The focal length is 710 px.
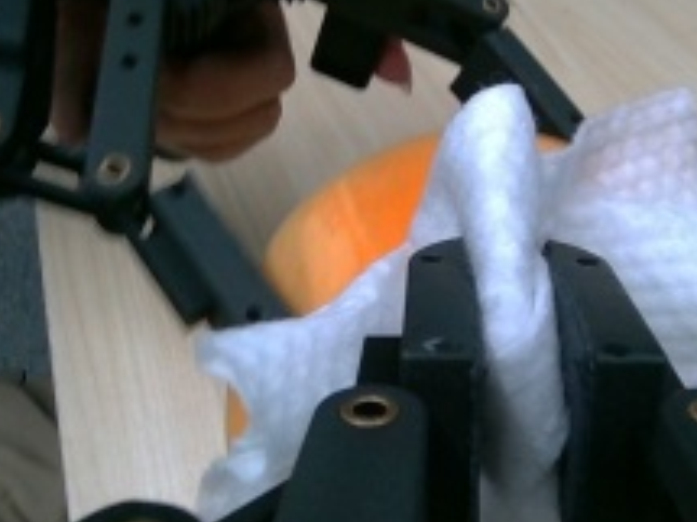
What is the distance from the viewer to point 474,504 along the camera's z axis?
0.074m

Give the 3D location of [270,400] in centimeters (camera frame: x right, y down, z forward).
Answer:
(-1.1, 1.9, 10.1)

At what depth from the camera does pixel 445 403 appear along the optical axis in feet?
0.234

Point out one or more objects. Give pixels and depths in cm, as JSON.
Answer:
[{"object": "white wipe", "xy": [649, 261], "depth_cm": 9.8}]

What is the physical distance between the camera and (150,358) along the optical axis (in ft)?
0.852

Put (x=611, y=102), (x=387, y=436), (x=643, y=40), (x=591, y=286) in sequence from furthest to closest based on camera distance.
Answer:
(x=643, y=40) → (x=611, y=102) → (x=591, y=286) → (x=387, y=436)

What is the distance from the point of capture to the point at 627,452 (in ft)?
0.228

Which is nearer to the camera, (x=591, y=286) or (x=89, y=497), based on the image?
(x=591, y=286)

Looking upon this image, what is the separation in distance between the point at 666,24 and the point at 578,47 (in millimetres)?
53

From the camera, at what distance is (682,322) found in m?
0.095

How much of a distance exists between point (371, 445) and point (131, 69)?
0.352 feet

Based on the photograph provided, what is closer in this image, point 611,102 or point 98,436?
point 98,436

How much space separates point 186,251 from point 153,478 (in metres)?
0.123

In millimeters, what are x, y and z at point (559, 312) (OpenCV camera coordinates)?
(26, 6, 84)

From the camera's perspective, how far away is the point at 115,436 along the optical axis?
24.1cm

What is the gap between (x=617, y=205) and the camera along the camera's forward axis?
10.7cm

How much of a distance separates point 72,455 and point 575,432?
0.664 ft

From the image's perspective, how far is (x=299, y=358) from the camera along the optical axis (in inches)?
3.97
